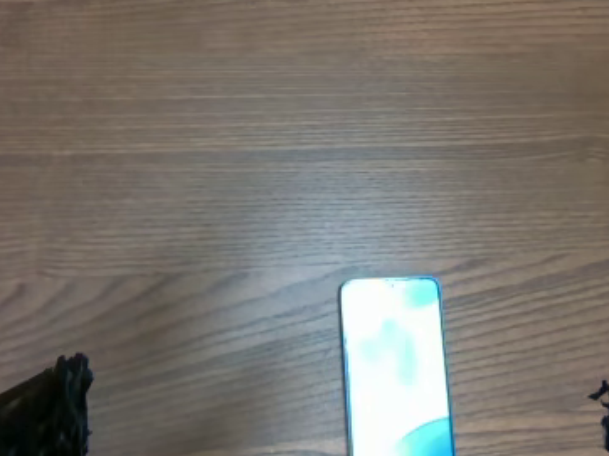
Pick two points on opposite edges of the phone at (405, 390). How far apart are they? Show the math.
Physical size ≈ 7.6 cm
Edges: (345, 395), (450, 388)
Apparent size = √((450 - 345)² + (395 - 388)²) = 105 px
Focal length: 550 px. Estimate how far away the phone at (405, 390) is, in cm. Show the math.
Distance = focal length × physical size / apparent size = 550 × 7.6 / 105 = 39.8 cm
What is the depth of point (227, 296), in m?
0.39
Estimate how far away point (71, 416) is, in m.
0.09
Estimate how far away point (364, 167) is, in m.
0.43
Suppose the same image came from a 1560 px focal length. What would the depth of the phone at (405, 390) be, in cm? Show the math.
Distance = focal length × physical size / apparent size = 1560 × 7.6 / 105 = 112.9 cm
